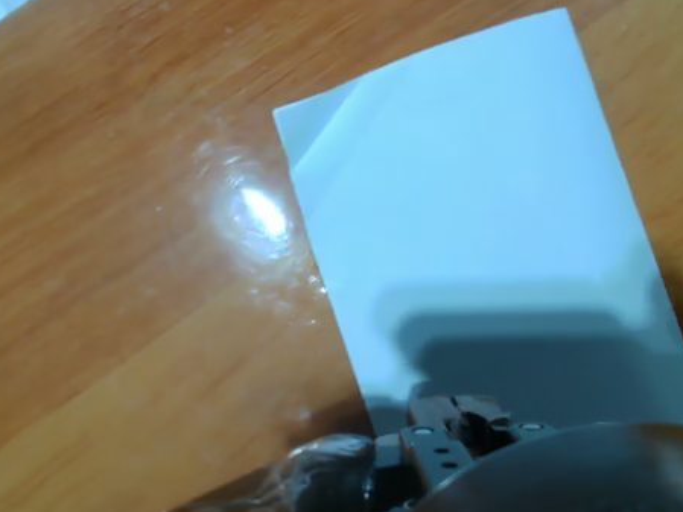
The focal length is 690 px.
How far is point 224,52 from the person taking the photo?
0.326 meters

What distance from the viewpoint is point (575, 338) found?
0.327 meters

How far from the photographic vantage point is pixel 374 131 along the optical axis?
32.6 centimetres

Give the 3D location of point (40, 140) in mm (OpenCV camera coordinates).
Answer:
(-141, -54, 323)

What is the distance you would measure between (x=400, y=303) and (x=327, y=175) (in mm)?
69

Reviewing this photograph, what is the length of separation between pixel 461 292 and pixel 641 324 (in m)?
0.086

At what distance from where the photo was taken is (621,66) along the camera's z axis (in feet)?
1.084

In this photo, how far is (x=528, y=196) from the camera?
327mm

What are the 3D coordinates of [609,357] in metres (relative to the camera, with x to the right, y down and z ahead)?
(0.126, 0.048, 0.327)

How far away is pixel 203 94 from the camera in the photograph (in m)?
0.325

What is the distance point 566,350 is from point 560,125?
10.6 cm

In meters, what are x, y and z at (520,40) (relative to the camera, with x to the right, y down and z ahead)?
(0.085, -0.102, 0.328)

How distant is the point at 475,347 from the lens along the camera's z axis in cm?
32.5

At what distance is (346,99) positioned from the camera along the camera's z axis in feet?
1.070

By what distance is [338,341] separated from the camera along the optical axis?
324 millimetres

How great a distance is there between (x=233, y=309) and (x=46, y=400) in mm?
96

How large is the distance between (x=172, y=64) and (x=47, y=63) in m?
0.058
